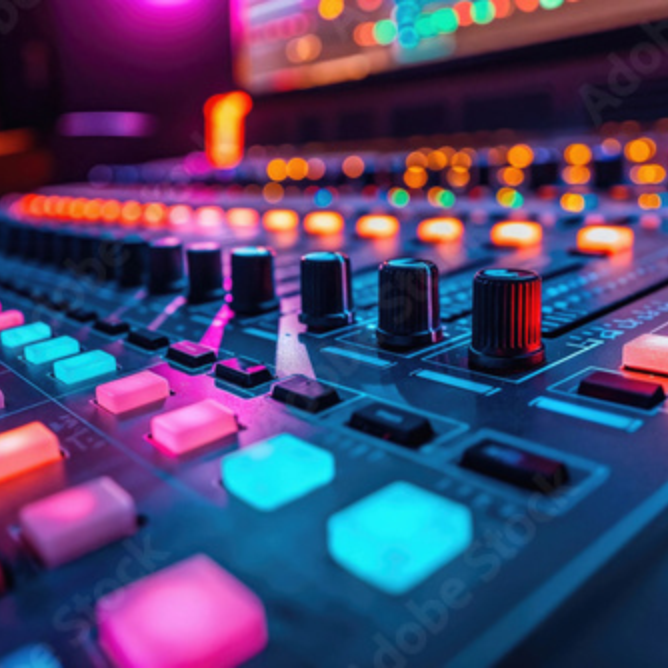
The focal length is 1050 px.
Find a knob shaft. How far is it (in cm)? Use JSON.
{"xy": [507, 321], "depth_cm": 15.4}
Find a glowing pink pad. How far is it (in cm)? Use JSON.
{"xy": [79, 521], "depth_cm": 11.0}
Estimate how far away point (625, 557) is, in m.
0.10
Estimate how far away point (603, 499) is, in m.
0.11
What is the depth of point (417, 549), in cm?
10.2
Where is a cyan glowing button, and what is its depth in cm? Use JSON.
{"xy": [399, 537], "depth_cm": 10.4}
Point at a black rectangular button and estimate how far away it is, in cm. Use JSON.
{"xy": [515, 467], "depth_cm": 11.7}
